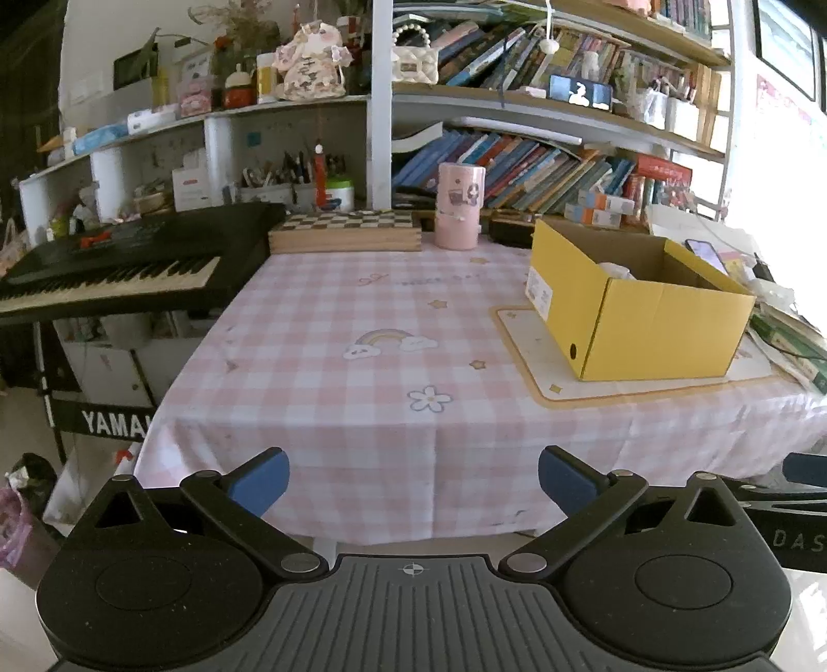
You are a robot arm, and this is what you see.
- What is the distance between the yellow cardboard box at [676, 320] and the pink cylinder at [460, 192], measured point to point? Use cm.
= 45.6
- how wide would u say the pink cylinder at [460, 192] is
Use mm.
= 84
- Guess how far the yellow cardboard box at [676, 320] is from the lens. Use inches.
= 13.5
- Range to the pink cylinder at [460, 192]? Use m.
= 0.662
